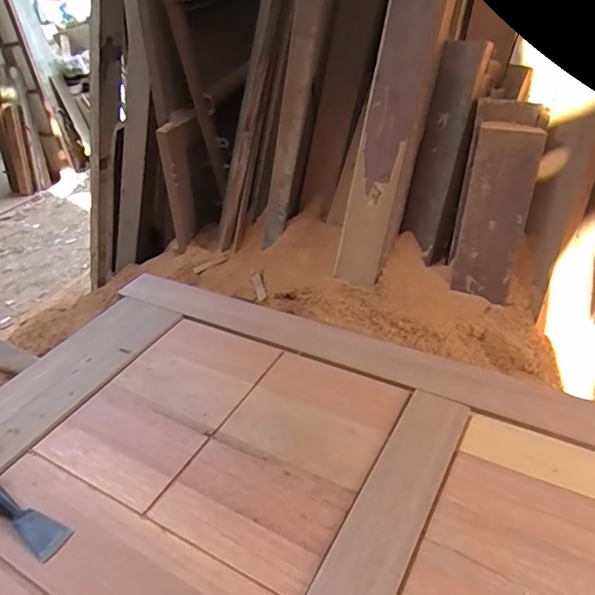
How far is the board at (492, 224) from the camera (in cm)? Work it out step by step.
Endpoints: (514, 123), (471, 294)
Physical span ≈ 38.2 cm
Span in the image = √((514 - 471)² + (294 - 123)²) = 176 px
Focal length ≈ 500 px
Distance from the camera = focal length × physical span / span in the image = 500 × 38.2 / 176 = 108.5 cm
